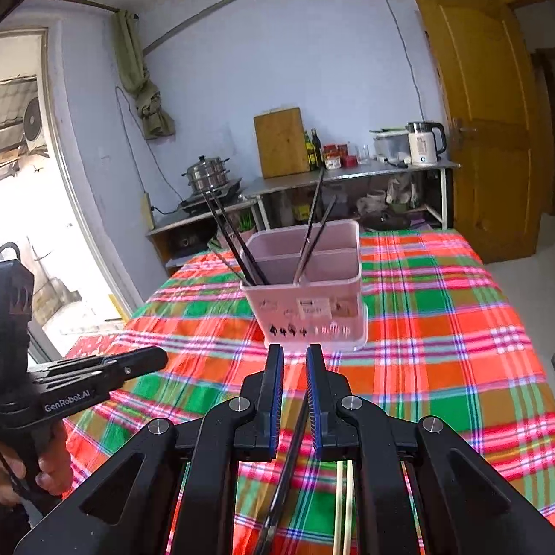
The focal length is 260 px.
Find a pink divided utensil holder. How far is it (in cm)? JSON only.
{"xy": [326, 311], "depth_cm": 31.0}
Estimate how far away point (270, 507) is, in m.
0.18
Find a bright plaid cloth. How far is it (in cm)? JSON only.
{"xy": [449, 351], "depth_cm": 27.9}
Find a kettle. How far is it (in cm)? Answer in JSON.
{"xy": [421, 132], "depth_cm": 103.7}
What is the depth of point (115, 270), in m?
1.26
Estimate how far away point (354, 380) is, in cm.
29.3
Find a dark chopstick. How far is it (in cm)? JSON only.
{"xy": [247, 253], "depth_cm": 33.9}
